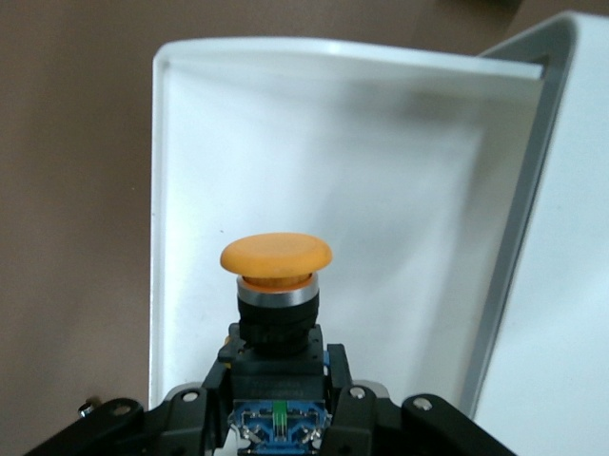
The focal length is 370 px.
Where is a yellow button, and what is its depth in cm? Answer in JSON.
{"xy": [286, 256], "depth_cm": 12.1}
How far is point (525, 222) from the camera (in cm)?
13.8
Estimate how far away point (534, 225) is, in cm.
13.7
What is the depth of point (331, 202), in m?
0.22
